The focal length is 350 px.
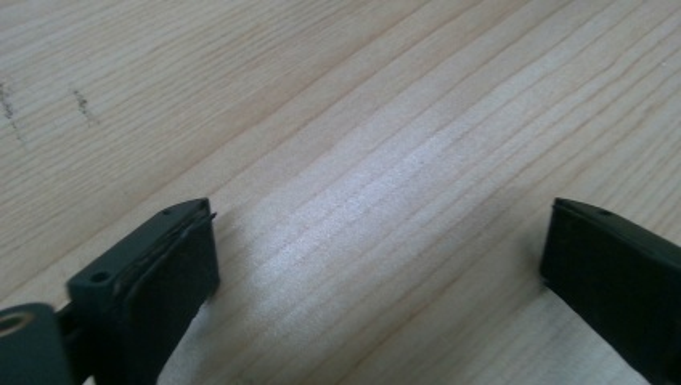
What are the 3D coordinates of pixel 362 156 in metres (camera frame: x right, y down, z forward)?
(0.006, -0.011, 0.108)

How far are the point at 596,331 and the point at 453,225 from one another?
0.041 metres

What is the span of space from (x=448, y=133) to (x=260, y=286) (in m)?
0.073

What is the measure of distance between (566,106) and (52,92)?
0.557 feet

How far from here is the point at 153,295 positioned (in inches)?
2.55

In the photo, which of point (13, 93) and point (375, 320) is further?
point (13, 93)

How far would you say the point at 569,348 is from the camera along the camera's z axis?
93 millimetres

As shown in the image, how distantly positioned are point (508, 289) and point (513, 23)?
9.0 cm

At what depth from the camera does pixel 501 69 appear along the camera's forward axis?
0.115 m

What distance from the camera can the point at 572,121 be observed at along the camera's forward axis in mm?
110

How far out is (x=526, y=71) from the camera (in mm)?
115

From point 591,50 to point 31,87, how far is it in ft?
0.622

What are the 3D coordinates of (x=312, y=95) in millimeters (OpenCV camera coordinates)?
(-9, -32, 114)

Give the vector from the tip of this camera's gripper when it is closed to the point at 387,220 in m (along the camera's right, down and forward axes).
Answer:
(0.004, 0.001, -0.011)

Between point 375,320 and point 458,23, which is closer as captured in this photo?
point 375,320

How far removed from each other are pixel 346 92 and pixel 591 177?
80 mm

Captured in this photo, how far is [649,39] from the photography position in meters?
0.118

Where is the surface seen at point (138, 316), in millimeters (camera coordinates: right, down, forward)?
(-36, 22, 61)

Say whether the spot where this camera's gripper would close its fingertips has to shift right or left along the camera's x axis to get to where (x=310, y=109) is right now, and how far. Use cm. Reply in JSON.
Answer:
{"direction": "left", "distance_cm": 1.9}

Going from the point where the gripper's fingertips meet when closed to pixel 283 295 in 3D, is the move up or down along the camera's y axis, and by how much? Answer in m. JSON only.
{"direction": "down", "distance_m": 0.021}

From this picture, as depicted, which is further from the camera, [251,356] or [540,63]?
[540,63]

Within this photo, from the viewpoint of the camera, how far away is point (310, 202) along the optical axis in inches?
4.10

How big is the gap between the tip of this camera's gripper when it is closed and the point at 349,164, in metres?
0.019

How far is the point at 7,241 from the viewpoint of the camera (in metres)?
0.102

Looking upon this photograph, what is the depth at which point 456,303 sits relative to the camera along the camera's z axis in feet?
0.315
